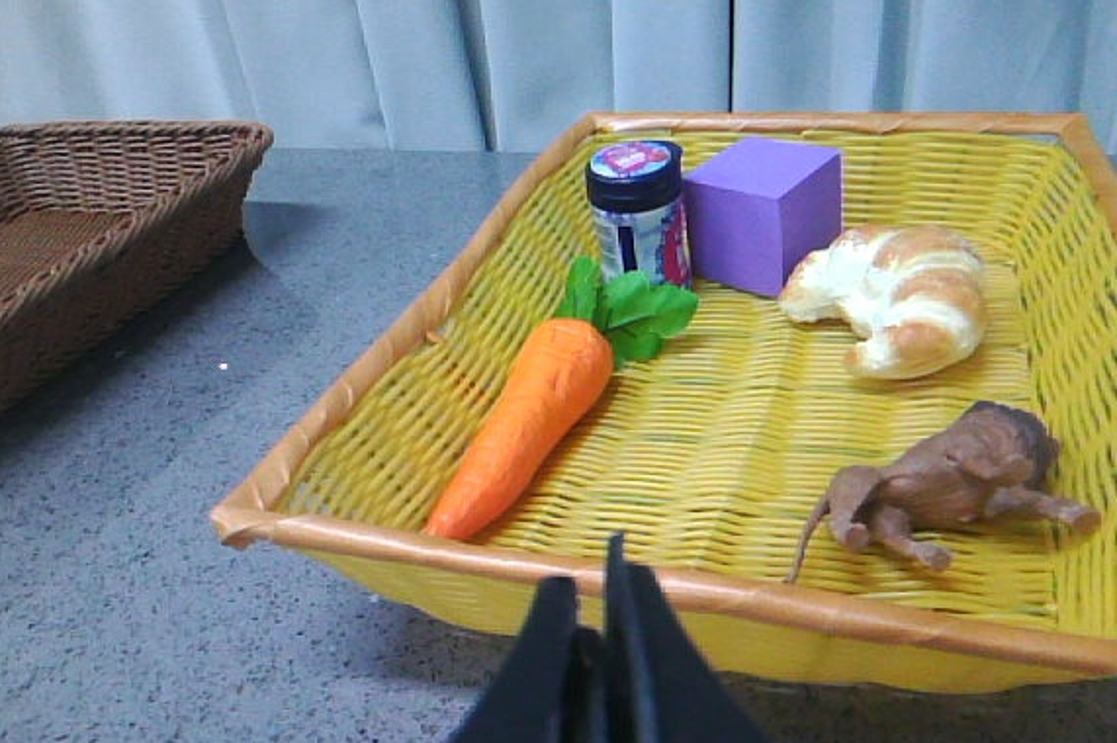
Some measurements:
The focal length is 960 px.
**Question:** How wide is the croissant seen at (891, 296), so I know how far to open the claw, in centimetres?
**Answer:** It's about 9.5 cm across.

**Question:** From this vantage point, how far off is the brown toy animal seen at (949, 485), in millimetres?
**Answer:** Depth: 337 mm.

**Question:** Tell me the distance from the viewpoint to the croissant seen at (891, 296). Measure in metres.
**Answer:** I'd say 0.438 m.

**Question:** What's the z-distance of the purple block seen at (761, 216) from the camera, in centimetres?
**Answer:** The depth is 48.6 cm.

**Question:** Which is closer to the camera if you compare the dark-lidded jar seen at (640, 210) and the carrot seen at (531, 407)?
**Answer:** It's the carrot.

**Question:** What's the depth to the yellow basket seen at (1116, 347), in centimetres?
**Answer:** It's roughly 36.8 cm from the lens.

